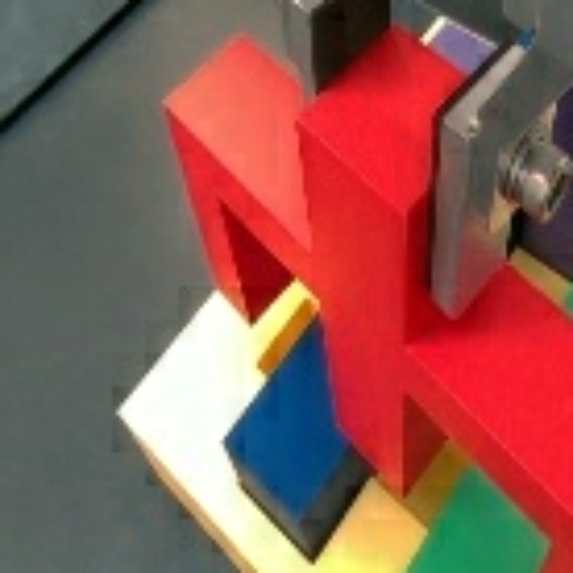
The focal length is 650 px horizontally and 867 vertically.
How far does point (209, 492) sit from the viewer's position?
0.250m

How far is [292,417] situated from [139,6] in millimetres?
352

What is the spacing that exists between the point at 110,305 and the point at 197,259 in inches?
2.03

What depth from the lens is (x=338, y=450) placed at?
0.217m

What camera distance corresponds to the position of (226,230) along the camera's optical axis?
0.716 feet

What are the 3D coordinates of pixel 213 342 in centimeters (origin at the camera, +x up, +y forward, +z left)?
(-1.8, 28.2, 3.0)

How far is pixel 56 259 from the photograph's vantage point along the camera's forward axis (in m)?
0.399

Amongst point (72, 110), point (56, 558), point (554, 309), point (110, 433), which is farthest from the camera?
point (72, 110)

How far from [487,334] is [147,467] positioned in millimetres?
215

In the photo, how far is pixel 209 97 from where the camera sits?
205 mm

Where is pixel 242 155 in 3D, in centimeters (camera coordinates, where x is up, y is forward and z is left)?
(2.8, 19.2, 1.2)

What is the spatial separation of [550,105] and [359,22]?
47mm

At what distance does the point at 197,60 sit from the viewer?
0.459 metres

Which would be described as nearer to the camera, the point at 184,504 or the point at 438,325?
the point at 438,325

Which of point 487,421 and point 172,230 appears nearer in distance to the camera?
point 487,421

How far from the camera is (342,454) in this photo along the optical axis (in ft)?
0.712

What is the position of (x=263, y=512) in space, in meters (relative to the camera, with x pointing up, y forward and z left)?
(-0.063, 0.240, 0.008)

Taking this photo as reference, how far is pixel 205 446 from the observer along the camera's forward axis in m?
0.260

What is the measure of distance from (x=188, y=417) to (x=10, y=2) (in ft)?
1.002

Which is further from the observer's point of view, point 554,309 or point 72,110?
point 72,110

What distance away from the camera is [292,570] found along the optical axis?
0.750 ft

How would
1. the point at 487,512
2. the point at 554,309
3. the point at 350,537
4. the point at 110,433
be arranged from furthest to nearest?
the point at 110,433 > the point at 350,537 > the point at 487,512 > the point at 554,309

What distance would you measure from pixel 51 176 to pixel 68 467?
160 mm
